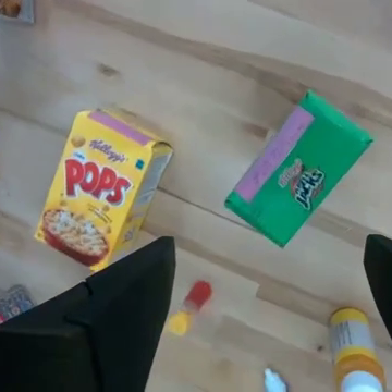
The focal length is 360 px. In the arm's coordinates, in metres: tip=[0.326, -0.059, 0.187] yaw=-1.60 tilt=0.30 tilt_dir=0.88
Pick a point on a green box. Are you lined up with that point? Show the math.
Green box: at (298, 168)
Going straight down, the gripper lands at: (300, 206)
Error right in the image ~ -0.002 m
Error up in the image ~ 0.019 m
Image right, in the arm's axes = (cos(yaw), sin(yaw)) = (cos(-1.60), sin(-1.60)) = (-0.029, -1.000)
Image up, in the arm's axes = (-sin(yaw), cos(yaw)) = (1.000, -0.029)
Move = error right * image right + error up * image up = -0.002 * (-0.029, -1.000) + 0.019 * (1.000, -0.029) = (0.019, 0.001) m
New position = tip + move = (0.326, -0.059) + (0.019, 0.001) = (0.345, -0.058) m
Distance to move = sqrt(0.019**2 + 0.001**2) = 0.019 m
Lined up (within 0.02 m)? 0.019 < 0.02, so yes
